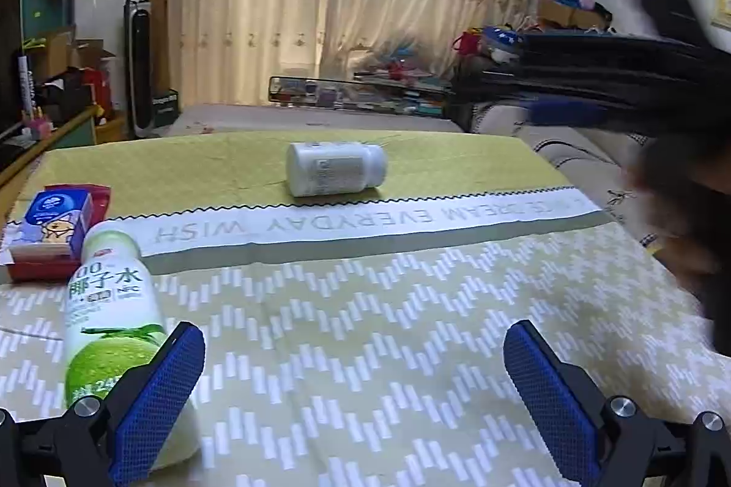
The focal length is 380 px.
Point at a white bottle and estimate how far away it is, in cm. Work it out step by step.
Position in the image: (320, 168)
Edges: (287, 170), (386, 166)
Apparent size = sqrt((386 - 287)**2 + (170 - 166)**2) = 99 px
True size ~ 8.5 cm
Depth = focal length * true size / apparent size = 380 * 8.5 / 99 = 32.6 cm
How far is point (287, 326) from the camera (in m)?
0.204
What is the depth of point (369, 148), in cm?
31.7
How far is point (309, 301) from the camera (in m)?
0.223
